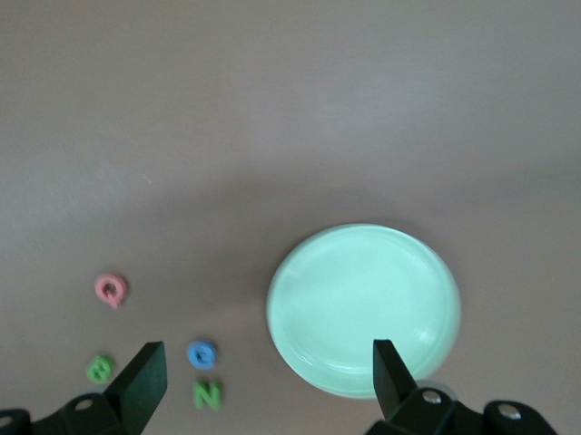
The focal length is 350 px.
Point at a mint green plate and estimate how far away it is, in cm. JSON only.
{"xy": [359, 283], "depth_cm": 38.9}
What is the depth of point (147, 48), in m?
0.354
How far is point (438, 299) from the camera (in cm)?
38.1
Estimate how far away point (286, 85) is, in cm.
35.5
